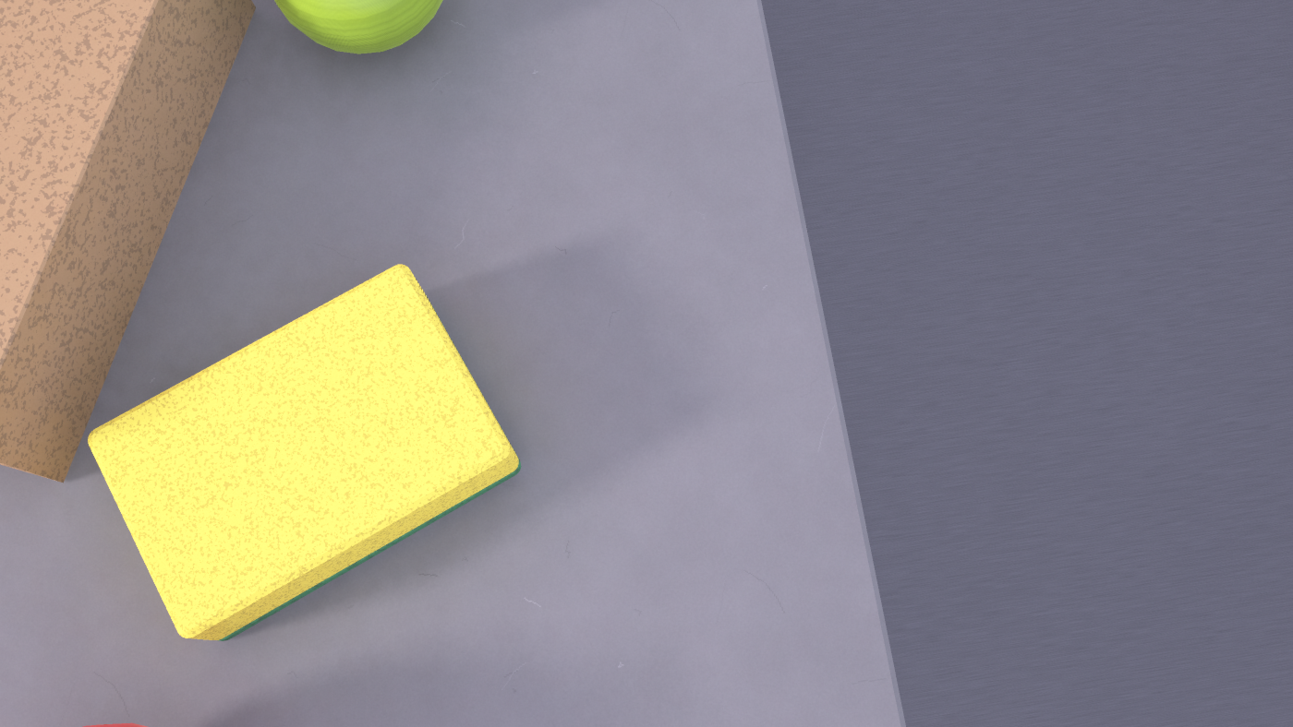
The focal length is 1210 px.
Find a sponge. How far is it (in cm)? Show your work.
Location: (301, 457)
Opposite edges: (138, 547), (467, 367)
Apparent span = √((467 - 138)² + (547 - 367)²) = 375 px
True span ≈ 11.3 cm
Distance from the camera = focal length · true span / apparent span = 1210 · 11.3 / 375 = 36.5 cm
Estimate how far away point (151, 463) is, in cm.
37.4
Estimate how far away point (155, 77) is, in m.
0.395
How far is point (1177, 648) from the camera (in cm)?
103.2
